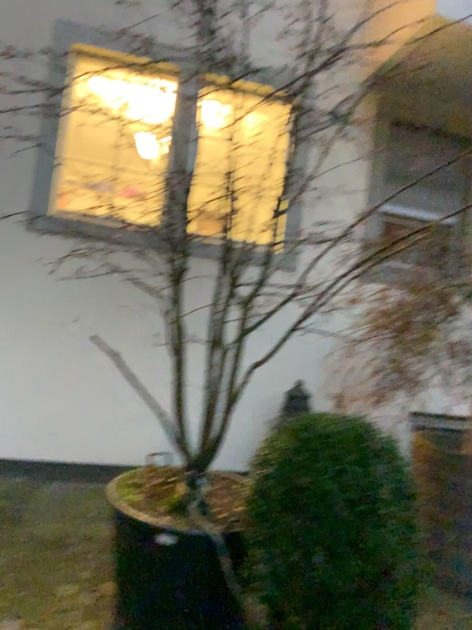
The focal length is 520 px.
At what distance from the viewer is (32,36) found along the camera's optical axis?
12.2 feet

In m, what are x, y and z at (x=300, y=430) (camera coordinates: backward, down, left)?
(-1.73, 0.41, -0.21)

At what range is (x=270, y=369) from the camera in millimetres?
3850

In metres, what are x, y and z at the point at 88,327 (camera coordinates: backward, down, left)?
(-3.80, 0.14, 1.07)

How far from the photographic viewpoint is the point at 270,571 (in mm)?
1657

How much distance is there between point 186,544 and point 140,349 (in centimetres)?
209

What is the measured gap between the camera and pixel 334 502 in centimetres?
160

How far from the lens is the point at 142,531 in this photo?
83.0 inches

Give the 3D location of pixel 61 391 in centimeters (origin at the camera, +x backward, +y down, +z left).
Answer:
(-374, 60, 124)

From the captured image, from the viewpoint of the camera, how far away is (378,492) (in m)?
1.59

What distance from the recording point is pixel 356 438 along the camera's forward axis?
172 cm

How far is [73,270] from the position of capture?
3711mm

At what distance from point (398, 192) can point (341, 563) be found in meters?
3.05

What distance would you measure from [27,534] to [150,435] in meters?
1.26

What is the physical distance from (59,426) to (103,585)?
1.60m

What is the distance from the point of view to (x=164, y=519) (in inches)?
82.0

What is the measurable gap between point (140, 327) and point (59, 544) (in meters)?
1.66

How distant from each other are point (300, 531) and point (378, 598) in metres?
0.30
